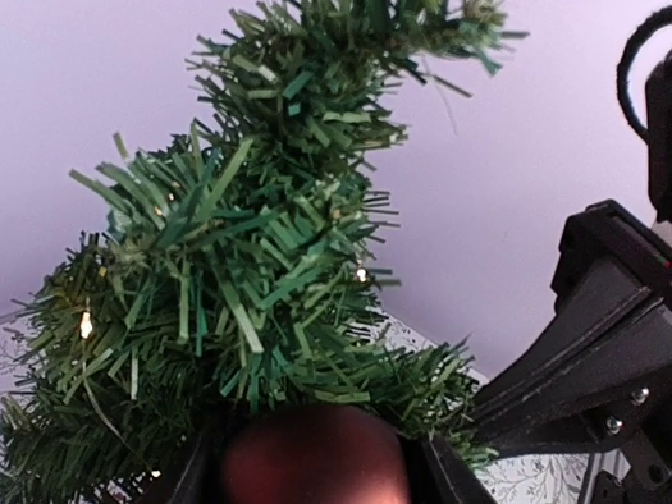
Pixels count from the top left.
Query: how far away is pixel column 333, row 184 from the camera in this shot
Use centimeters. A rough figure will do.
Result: Approximately 9 centimeters.
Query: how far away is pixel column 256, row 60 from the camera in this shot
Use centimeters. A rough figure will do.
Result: Approximately 8 centimeters.
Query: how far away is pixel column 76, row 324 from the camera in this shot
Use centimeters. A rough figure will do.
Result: Approximately 9 centimeters.
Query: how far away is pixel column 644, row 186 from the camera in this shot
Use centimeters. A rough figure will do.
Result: Approximately 49 centimeters.
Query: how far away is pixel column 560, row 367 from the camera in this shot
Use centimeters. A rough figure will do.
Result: Approximately 11 centimeters.
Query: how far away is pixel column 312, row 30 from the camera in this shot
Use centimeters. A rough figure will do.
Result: Approximately 8 centimeters.
